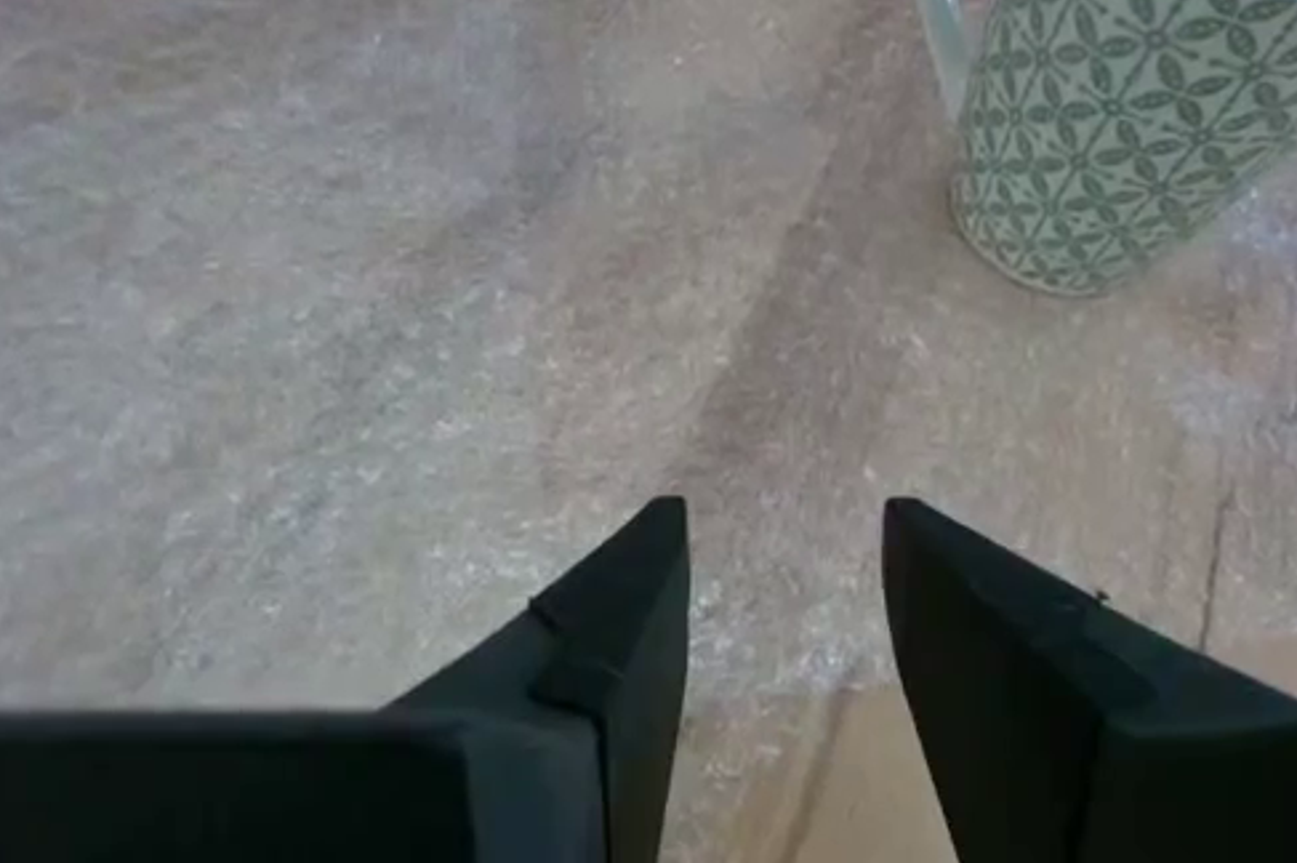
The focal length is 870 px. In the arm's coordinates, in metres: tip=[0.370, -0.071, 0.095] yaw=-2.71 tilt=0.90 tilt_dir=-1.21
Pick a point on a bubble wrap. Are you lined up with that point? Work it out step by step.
Bubble wrap: at (336, 254)
Spot straight below the gripper: (724, 706)
Offset right in the picture ≈ -0.110 m
Offset up in the picture ≈ 0.120 m
Picture right, in the arm's axes = (cos(yaw), sin(yaw)) = (cos(-2.71), sin(-2.71)) = (-0.908, -0.418)
Picture up, in the arm's axes = (-sin(yaw), cos(yaw)) = (0.418, -0.908)
Move = offset right × picture right + offset up × picture up = -0.110 × (-0.908, -0.418) + 0.120 × (0.418, -0.908) = (0.150, -0.063) m
New position = tip + move = (0.370, -0.071) + (0.150, -0.063) = (0.520, -0.134) m
Length of the move = √(0.150² + (-0.063)²) = 0.163 m
Lined up (within 0.02 m)? 0.163 ≥ 0.02, so no
